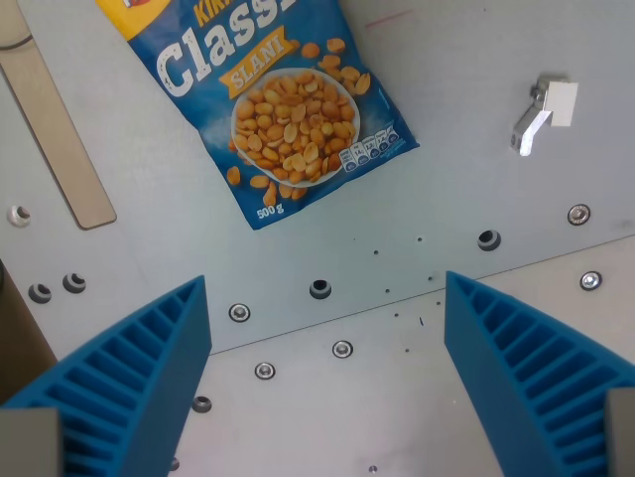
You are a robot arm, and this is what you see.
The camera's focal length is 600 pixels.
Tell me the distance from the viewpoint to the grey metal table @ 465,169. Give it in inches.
About 18.3 in
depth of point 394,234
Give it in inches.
About 19.2 in
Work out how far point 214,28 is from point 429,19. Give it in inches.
About 5.8 in
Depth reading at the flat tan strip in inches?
About 17.5 in
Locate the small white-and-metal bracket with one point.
544,109
